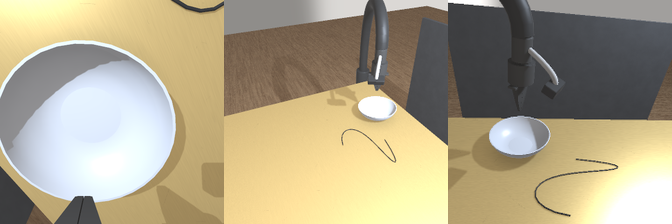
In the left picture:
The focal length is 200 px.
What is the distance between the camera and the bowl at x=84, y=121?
264mm

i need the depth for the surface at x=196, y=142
280mm

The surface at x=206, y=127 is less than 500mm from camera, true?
yes

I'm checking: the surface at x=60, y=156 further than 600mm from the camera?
no

